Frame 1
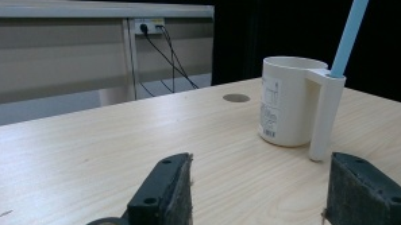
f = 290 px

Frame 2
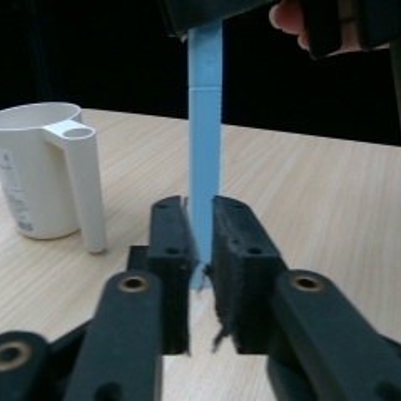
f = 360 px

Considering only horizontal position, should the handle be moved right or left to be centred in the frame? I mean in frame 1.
left
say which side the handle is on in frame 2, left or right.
left
